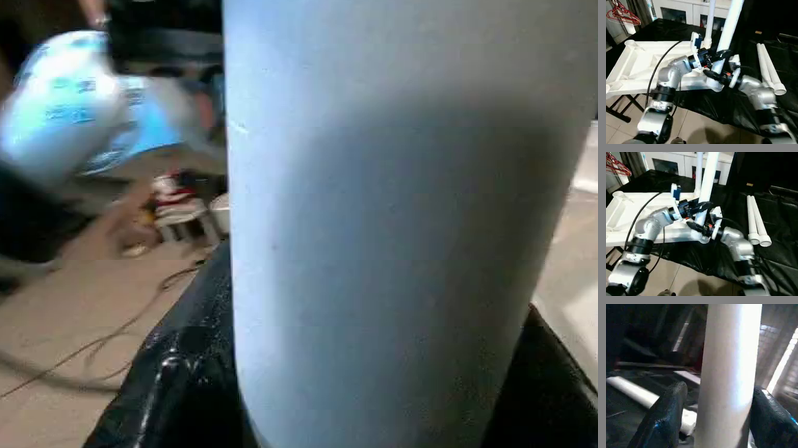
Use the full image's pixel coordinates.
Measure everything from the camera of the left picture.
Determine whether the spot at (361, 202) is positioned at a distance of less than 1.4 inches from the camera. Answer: Nope.
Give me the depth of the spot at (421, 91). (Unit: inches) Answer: 1.7 inches.
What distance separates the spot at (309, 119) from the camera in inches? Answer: 1.8 inches.
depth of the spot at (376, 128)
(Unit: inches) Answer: 1.7 inches.
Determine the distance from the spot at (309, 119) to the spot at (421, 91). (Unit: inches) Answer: 0.5 inches.
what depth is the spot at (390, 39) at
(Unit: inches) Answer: 1.6 inches.
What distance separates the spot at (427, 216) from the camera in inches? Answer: 1.9 inches.
